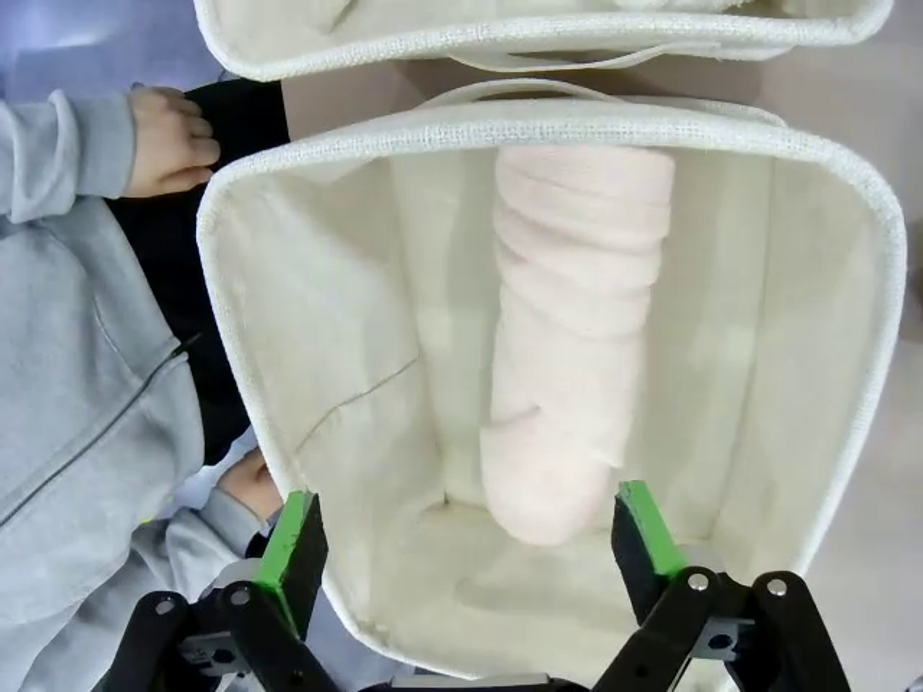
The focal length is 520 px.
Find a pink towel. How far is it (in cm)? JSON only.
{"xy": [581, 212], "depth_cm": 18.5}
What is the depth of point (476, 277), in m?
0.29
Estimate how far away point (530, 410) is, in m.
0.24
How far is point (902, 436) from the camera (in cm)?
23.9
